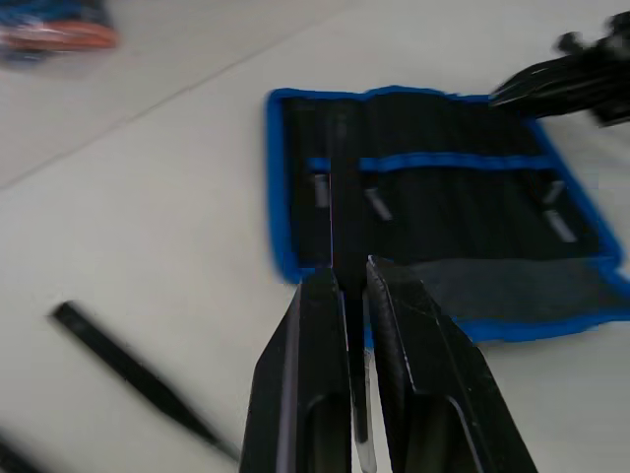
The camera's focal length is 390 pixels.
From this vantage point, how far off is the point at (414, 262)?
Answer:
22.2 centimeters
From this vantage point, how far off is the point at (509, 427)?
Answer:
5.5 centimeters
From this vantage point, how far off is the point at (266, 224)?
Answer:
23.2 centimeters
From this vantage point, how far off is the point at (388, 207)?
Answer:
24.4 centimeters
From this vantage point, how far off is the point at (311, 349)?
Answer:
6.4 centimeters
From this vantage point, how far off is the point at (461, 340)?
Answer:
6.6 centimeters
